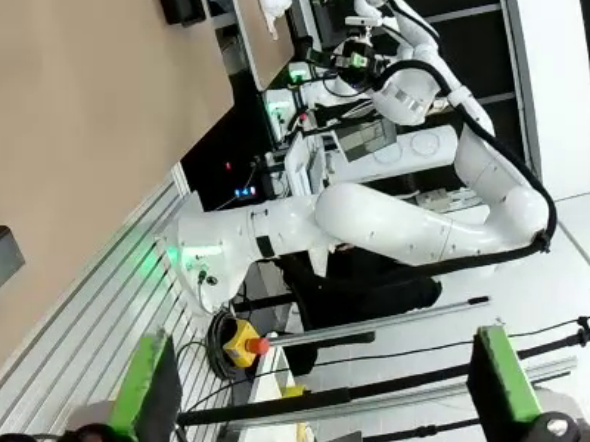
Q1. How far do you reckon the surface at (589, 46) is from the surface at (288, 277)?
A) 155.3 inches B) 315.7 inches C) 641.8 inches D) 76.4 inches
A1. A

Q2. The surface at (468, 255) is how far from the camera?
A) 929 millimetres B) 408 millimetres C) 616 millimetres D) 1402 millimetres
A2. A

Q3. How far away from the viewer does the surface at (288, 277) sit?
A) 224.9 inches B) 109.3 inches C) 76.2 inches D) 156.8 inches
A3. B

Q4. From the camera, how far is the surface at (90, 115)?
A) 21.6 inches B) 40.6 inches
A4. A

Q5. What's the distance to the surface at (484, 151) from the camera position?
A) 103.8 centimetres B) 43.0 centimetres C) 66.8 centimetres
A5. A

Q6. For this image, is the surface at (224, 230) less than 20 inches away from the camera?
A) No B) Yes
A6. A

